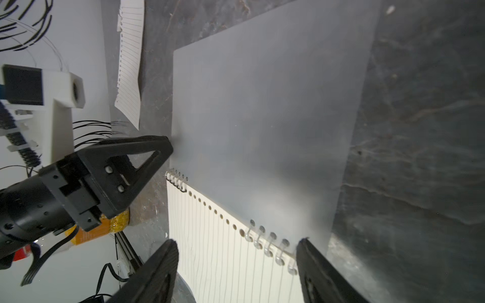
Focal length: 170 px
[request] State whether the spiral seen at [268, 251] appears left or right of the gripper.
[reply] Right, judging by the image.
[request] How far away along the pointing direction is the spiral seen at [268, 251] from the gripper fingertips? (Unit: centimeters)
[reply] That'd be 2.4 centimetres.
[request] If the gripper were to line up with the top page seen at [223, 257], would it shift left or right?
[reply] Looks like left.
[request] fingertips to the top page seen at [223, 257], forward component along the gripper's pointing direction only? (Unit: centimeters)
[reply] 4.8 centimetres more.
[request] State the up/down offset of the top page seen at [223, 257] from the gripper's pointing line in the gripper's frame. (Unit: centimeters)
[reply] Go 8.3 centimetres down.
[request] Up or down, and how much, to bring the fingers in line with the spiral seen at [268, 251] in the wrist camera picture? (Unit: centimeters)
[reply] Roughly 3.7 centimetres down.
